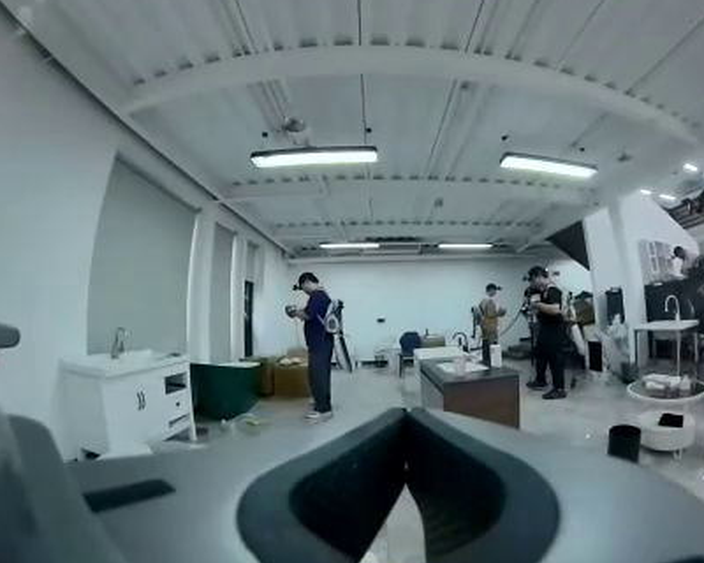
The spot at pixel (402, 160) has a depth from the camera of 9.5 feet.
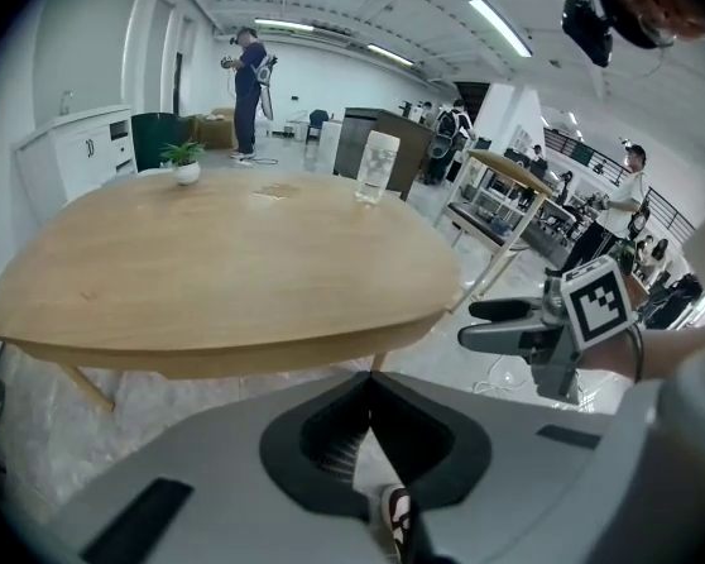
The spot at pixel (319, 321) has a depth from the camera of 0.6 feet.
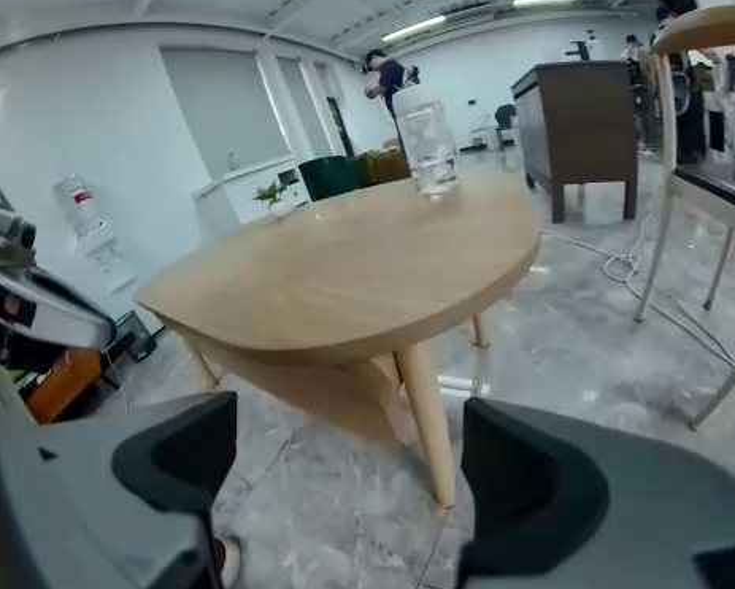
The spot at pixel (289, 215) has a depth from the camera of 1.9 feet.
